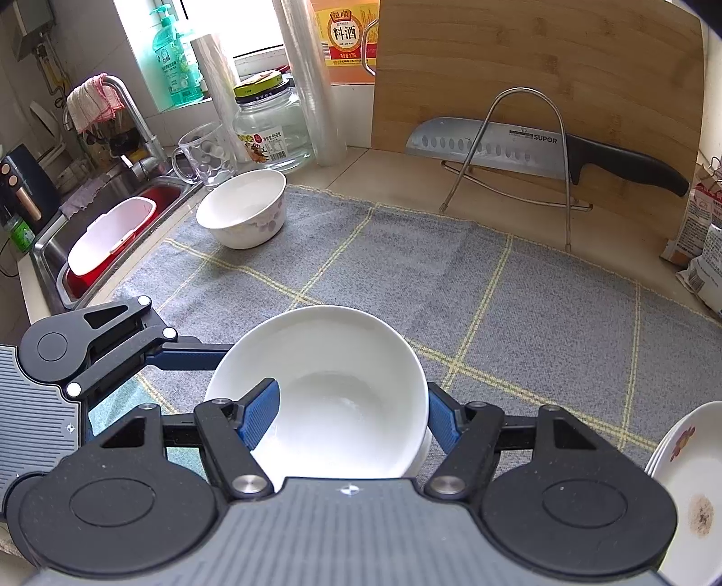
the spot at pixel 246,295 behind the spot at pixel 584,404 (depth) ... 122 millimetres
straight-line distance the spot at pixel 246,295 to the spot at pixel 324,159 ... 253 millimetres
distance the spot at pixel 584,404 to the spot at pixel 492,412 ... 176 millimetres
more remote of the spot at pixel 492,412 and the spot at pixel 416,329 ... The spot at pixel 416,329
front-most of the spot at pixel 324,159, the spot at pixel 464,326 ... The spot at pixel 464,326
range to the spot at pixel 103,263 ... 437 millimetres
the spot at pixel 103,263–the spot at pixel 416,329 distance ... 494 millimetres
